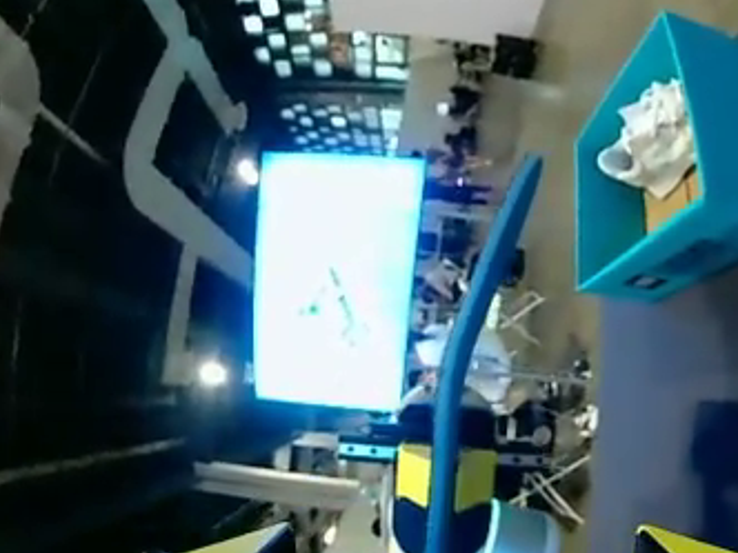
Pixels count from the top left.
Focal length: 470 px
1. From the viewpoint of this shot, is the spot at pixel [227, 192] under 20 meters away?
yes
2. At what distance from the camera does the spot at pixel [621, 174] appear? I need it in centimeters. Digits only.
65.9
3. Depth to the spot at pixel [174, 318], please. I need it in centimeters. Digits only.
580.0
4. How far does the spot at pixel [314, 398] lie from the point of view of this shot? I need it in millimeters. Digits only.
1920
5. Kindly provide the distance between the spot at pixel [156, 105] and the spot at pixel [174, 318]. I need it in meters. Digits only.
2.719
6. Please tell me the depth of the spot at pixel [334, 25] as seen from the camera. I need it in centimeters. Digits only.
587.1
